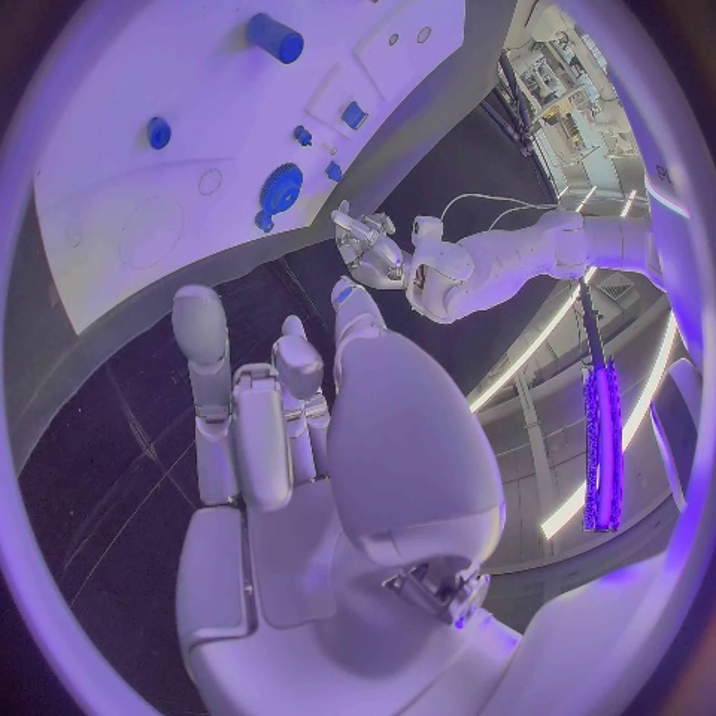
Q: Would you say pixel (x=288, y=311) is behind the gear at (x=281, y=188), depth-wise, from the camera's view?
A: yes
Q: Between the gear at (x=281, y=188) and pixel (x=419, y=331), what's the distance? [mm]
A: 985 millimeters
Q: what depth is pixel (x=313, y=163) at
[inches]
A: 8.7 inches
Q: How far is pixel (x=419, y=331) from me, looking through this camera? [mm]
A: 1065 millimeters
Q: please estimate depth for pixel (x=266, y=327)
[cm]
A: 80.1 centimeters
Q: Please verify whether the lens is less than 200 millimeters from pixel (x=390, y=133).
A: no
